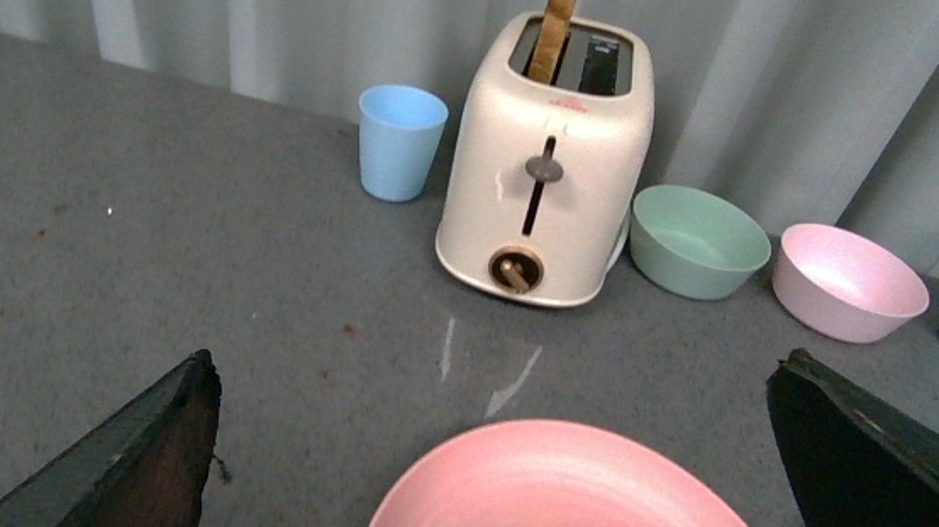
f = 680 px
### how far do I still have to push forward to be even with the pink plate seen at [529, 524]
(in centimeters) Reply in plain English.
The pink plate seen at [529, 524] lies ahead of the gripper tips, along the gripper axis, by 17.0cm.

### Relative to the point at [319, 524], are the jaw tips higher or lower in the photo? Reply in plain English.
In the photo, the jaw tips appear higher than the point at [319, 524].

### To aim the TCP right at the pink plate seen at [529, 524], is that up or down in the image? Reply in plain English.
From the wrist cam's viewpoint, getting the tool on the pink plate seen at [529, 524] means going down.

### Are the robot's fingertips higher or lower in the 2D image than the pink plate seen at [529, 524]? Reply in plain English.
The robot's fingertips are higher in the 2D image.

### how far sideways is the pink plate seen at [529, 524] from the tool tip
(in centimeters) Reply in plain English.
The left-right offset of the pink plate seen at [529, 524] with respect to the end effector is 4.6cm to the right.

